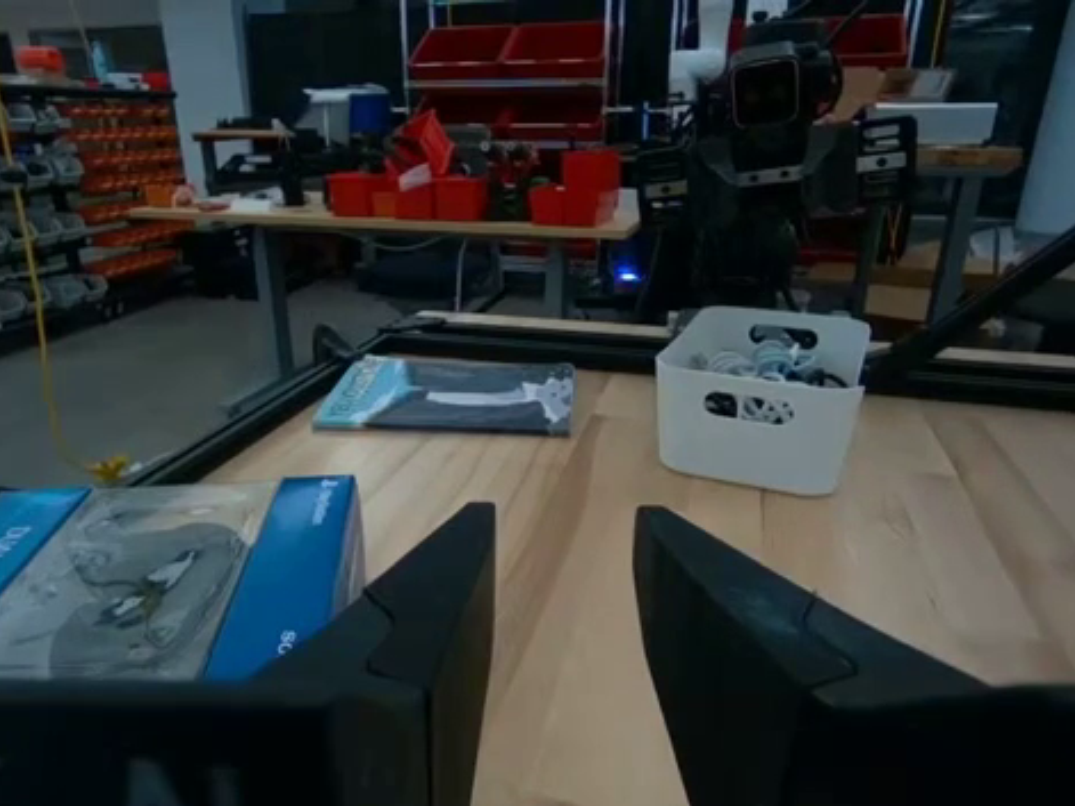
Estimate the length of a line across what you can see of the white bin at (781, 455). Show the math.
Physical size ≈ 12.7 cm
Opposite edges: (658, 386), (857, 410)
Size in pixels = sqrt((857 - 658)^2 + (410 - 386)^2) = 200 px
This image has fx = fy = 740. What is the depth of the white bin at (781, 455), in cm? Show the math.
Depth = focal length * physical size / size in pixels = 740 * 12.7 / 200 = 47.0 cm
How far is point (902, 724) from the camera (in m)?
0.049
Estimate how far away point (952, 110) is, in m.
2.029
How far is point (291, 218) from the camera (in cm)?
245.3
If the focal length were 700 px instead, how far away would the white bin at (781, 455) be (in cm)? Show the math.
Depth = focal length * physical size / size in pixels = 700 * 12.7 / 200 = 44.5 cm
